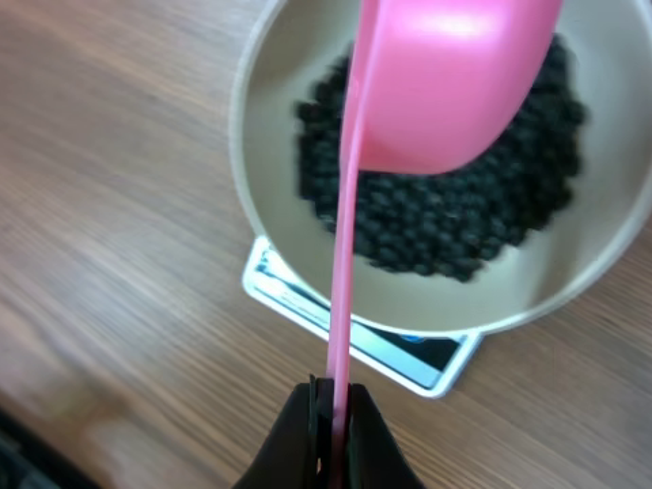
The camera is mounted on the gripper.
**what depth is the surface at <205, 329> at
Reply in plain English.**
Depth: 13.6 inches.

**In three-dimensional space, how far apart are the surface at <462, 462> and the surface at <616, 82>? Reply in plain English.**
About 9.7 inches apart.

**Say the depth of the surface at <63, 277>. Reply in plain English.**
It's 15.2 inches away.

**what depth is the surface at <367, 193> at
Reply in plain English.**
The camera is 9.0 inches from the surface at <367, 193>.

